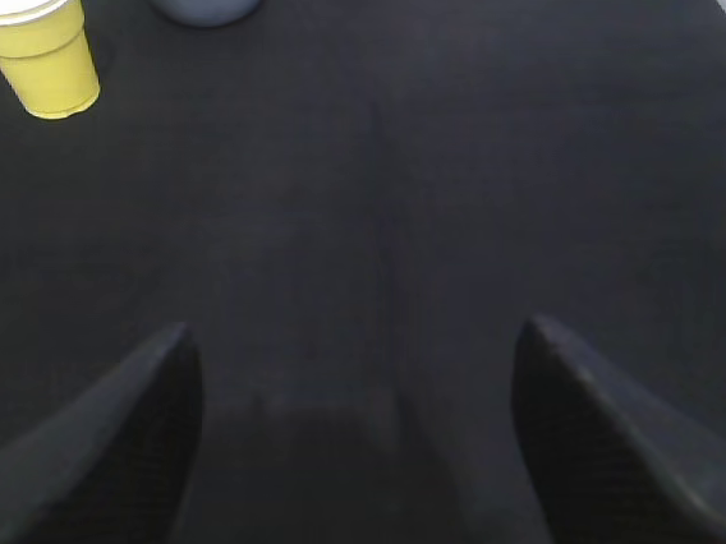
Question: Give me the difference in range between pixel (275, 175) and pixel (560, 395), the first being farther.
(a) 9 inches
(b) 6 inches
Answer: (a) 9 inches

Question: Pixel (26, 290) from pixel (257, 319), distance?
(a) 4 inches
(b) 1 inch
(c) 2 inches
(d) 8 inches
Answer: (a) 4 inches

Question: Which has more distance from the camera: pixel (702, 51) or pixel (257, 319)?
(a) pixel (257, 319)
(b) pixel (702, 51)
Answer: (b) pixel (702, 51)

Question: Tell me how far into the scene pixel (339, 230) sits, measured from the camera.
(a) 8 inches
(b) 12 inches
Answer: (b) 12 inches

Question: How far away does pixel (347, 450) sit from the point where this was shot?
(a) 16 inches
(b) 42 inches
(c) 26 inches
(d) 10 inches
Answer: (d) 10 inches

